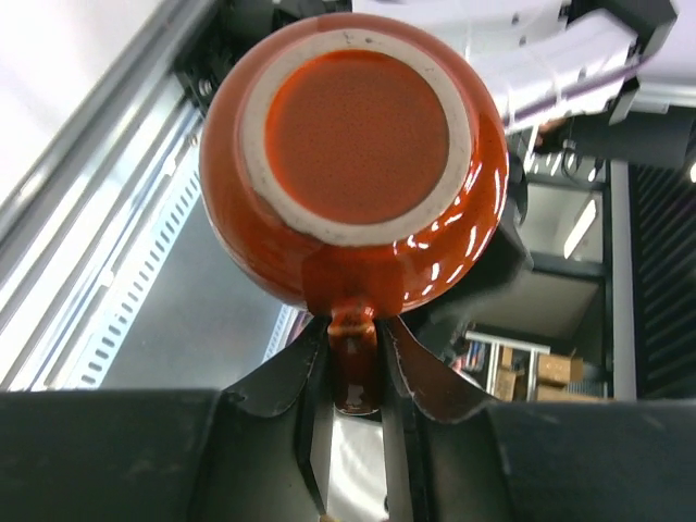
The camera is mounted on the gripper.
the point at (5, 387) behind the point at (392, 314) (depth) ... 17.0 cm
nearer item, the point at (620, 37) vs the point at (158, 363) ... the point at (620, 37)
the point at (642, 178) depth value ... 378.2 cm
